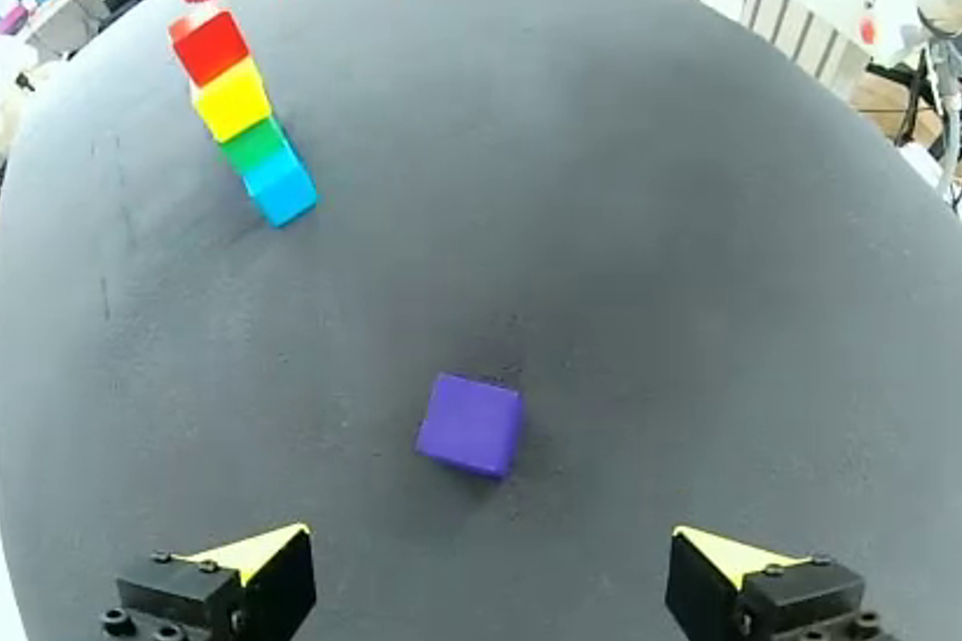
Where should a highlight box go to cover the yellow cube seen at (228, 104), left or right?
Left.

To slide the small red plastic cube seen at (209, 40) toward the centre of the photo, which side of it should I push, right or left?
Left.

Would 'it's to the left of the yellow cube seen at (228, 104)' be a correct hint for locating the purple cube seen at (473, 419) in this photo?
No.

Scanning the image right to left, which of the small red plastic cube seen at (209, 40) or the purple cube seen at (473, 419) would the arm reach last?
The small red plastic cube.

